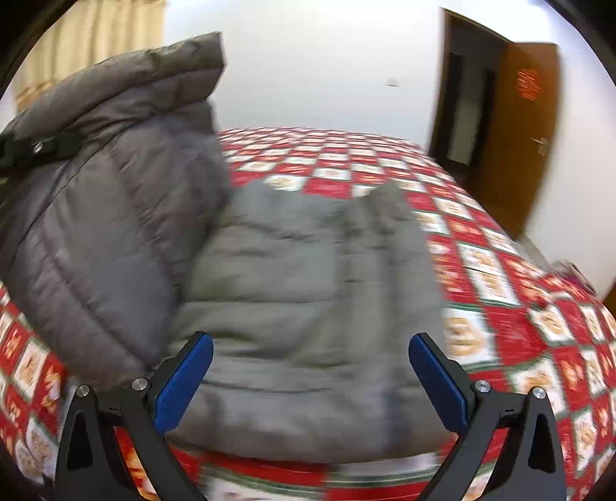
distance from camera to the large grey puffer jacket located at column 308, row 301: 0.7 feet
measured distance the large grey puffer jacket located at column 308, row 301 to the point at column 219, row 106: 8.2 feet
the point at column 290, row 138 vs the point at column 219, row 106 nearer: the point at column 290, row 138
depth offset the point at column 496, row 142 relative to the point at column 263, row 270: 4.8 feet
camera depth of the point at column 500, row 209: 5.9 feet
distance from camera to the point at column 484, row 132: 8.6 feet
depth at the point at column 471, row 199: 1.8 feet
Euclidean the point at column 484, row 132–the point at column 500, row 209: 6.7 feet
